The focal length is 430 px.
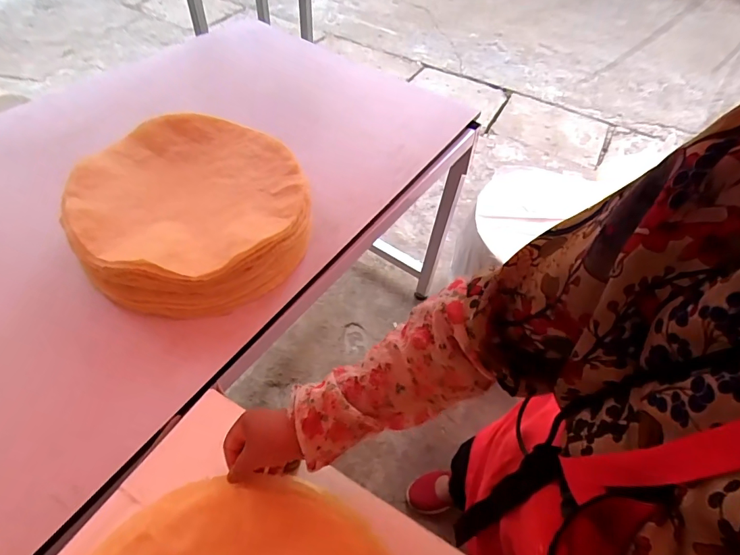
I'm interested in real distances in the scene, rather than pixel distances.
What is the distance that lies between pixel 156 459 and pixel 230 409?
99 mm

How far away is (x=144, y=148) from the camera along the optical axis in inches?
29.70

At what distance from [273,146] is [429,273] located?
33.00 inches

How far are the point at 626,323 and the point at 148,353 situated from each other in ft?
1.90

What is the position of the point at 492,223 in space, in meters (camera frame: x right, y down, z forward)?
(0.314, -0.138, 1.092)

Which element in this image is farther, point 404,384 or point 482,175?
point 482,175

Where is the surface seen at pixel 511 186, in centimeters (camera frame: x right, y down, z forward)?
(39.2, -25.2, 117.7)

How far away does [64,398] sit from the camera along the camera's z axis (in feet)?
1.83

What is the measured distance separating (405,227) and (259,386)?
2.847ft

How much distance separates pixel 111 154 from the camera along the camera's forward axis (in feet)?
2.42

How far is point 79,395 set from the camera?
0.56 meters

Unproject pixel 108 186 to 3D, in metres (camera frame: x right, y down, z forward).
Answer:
(-0.424, -0.148, 0.691)

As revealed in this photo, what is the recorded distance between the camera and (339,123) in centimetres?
136.5

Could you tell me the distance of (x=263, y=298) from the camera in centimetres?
66.8

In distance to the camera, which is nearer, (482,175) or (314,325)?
(314,325)

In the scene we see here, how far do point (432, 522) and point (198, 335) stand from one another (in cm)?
85.4

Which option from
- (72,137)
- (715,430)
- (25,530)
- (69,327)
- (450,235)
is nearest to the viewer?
(715,430)

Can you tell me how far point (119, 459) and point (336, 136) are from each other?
3.700 feet

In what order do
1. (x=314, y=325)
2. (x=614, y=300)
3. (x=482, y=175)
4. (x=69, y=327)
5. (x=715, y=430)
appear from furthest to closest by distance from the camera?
(x=482, y=175), (x=314, y=325), (x=69, y=327), (x=614, y=300), (x=715, y=430)

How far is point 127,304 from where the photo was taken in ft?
2.10

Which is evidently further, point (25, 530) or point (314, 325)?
point (314, 325)

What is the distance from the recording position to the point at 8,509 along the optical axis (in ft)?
1.57

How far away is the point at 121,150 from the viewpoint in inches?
29.41
